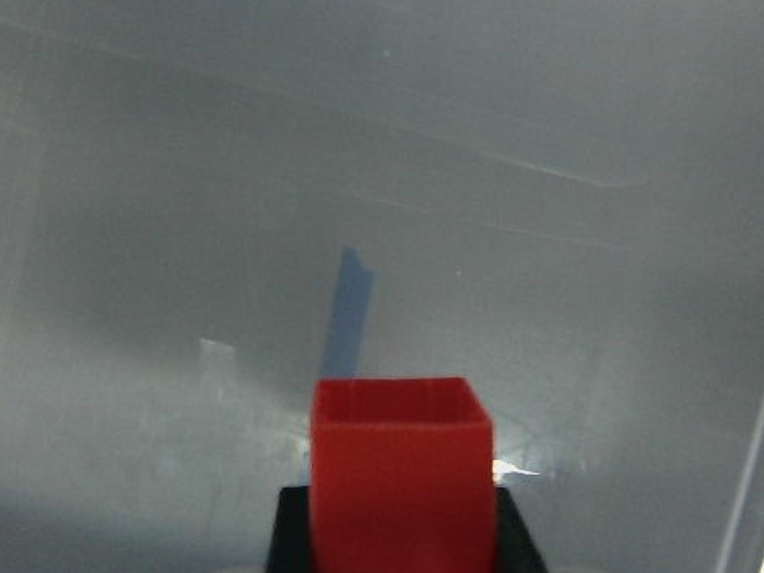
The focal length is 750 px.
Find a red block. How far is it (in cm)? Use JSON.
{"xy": [401, 447], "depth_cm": 12.8}
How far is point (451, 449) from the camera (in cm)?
12.9
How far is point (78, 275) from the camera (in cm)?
20.9
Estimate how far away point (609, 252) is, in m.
0.216
